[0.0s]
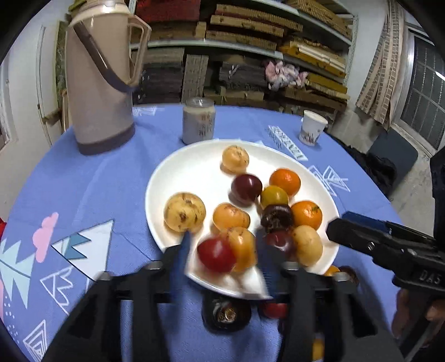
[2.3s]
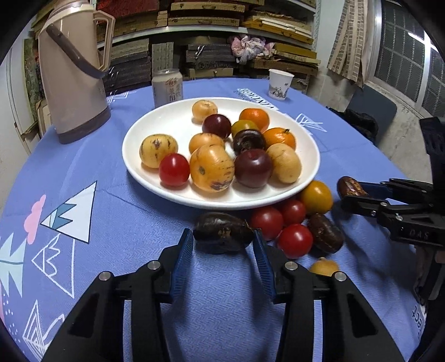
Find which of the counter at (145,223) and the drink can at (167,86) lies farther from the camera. the drink can
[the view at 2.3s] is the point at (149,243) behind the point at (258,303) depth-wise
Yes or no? yes
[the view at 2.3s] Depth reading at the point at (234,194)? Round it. approx. 17 centimetres
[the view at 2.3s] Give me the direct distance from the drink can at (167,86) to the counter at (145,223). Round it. approx. 26 centimetres
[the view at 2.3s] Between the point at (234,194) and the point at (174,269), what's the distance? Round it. approx. 11 centimetres
